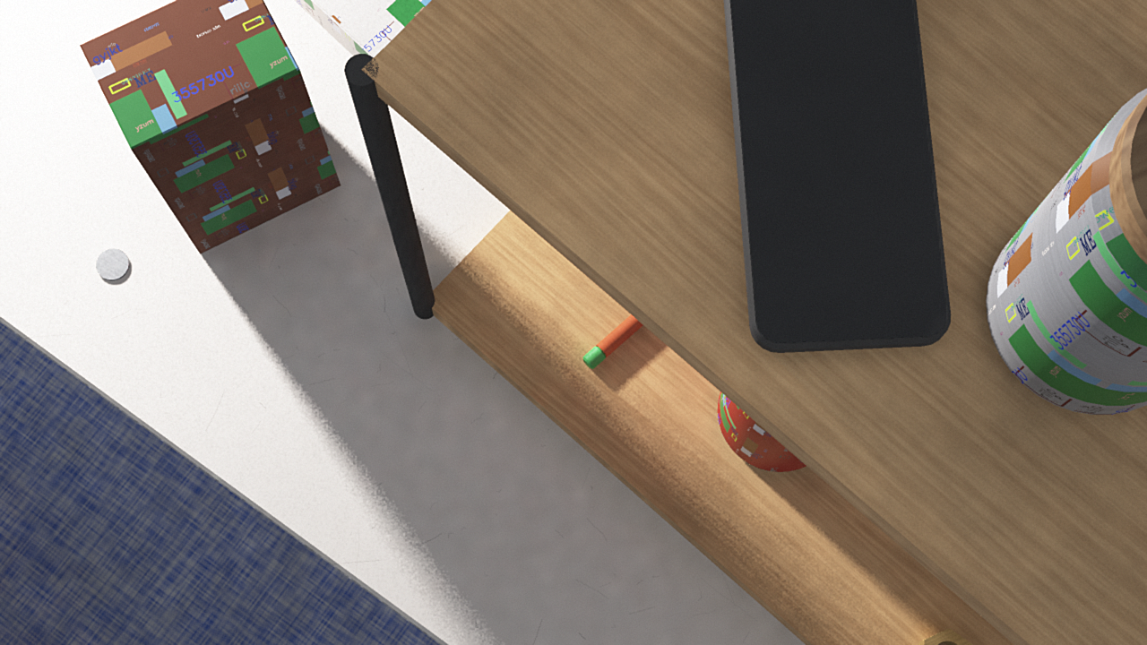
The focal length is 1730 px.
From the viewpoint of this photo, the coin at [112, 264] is 0.974 m away.
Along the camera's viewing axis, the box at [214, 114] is 0.827 m out.
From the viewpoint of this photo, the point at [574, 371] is 0.947 m away.
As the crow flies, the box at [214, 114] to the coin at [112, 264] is 0.184 m.
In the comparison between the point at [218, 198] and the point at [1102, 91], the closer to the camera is the point at [1102, 91].
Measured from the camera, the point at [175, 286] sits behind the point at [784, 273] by 0.352 m.
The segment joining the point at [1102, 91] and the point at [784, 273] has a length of 0.144 m.
